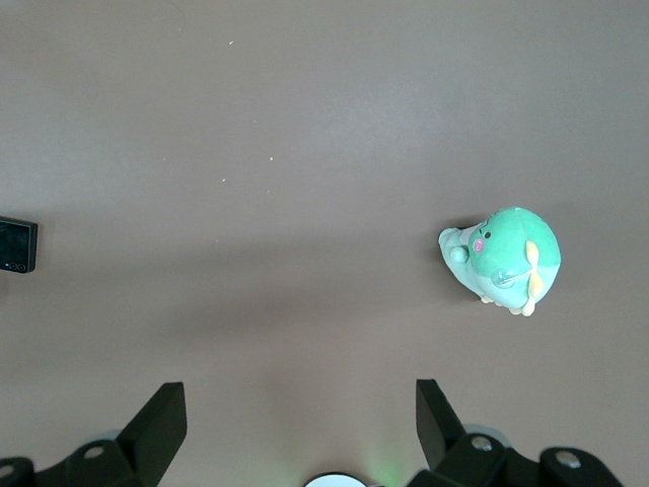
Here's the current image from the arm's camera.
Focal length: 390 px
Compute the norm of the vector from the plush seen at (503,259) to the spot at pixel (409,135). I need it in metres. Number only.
0.245
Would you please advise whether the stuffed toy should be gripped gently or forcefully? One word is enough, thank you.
Gently
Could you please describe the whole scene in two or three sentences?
A plain grey-beige surface is seen from above, with a rounded mint-green stuffed toy lying on the right and a dark, boxy object partly cut off at the left edge. Two black gripper fingers reach in from the bottom corners, and part of a bright white round shape shows between them at the bottom edge. A few tiny white specks are scattered on the surface.
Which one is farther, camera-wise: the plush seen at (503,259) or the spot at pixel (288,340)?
spot at pixel (288,340)
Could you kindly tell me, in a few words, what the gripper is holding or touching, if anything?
Nothing that can be seen
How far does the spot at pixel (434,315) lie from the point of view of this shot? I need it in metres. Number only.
0.649
